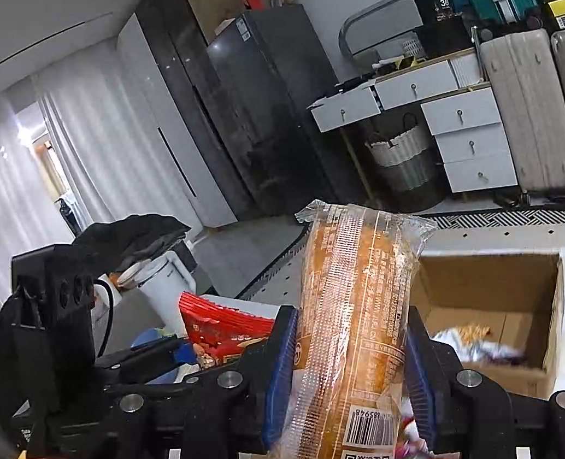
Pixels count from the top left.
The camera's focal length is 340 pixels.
Which one is more in the foreground, the box at x=494, y=293 or the spot at x=277, y=199?
the box at x=494, y=293
Can you tell how far the spot at x=331, y=153 is from the camera? Use metres. Round it.
2.0 m
Say whether the spot at x=358, y=345 is located less than 0.2 m from the camera that shot this.
yes
From the camera's point of view, is the spot at x=282, y=343 more than 0.07 m away?
yes
